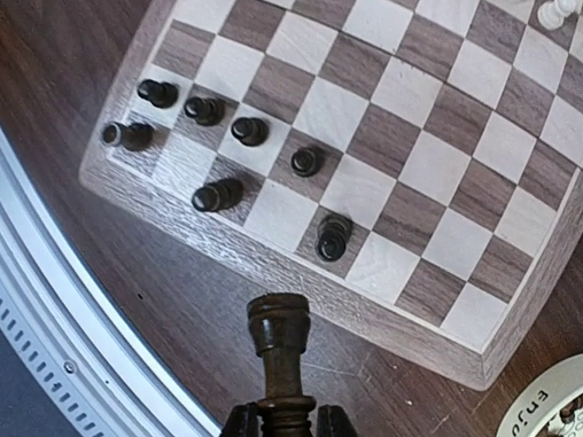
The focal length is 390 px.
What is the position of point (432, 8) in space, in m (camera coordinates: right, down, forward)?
(0.077, -0.113, 0.181)

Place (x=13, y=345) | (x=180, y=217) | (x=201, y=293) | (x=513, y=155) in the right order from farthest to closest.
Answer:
1. (x=13, y=345)
2. (x=201, y=293)
3. (x=180, y=217)
4. (x=513, y=155)

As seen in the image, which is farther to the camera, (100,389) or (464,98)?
(100,389)

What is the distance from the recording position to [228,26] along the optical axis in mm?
196

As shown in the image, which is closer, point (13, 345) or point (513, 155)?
point (513, 155)

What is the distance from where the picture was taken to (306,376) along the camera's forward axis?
0.786 ft

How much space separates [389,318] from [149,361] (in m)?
0.170

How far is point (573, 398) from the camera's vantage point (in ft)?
0.591

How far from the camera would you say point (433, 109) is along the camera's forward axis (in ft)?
0.616

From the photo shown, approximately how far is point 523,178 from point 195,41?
0.196 m

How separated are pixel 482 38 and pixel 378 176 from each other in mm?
98

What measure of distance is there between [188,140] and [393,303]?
14.3cm

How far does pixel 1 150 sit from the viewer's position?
0.832 feet

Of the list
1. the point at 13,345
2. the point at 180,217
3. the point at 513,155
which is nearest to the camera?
the point at 513,155

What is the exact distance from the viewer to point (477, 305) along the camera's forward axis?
196 millimetres

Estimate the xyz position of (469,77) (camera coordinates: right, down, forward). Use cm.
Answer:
(9.5, -7.4, 18.3)

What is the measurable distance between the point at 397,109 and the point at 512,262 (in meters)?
0.104

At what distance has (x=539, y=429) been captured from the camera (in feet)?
0.607

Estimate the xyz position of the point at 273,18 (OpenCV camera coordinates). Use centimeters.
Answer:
(-0.9, -10.8, 19.2)

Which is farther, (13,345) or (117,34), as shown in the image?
(13,345)

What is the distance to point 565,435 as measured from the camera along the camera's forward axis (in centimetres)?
20.9

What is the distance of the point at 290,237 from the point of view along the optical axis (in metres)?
0.206

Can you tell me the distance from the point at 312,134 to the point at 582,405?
256 millimetres
